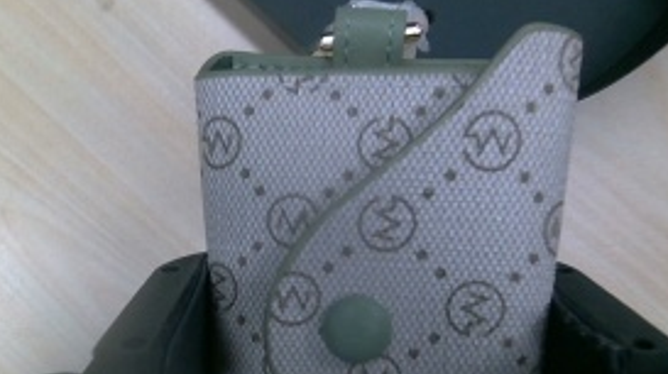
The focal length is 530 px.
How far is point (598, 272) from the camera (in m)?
0.185
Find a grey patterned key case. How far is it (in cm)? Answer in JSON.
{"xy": [382, 172], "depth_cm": 7.1}
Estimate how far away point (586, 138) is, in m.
0.178
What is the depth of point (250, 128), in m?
0.074
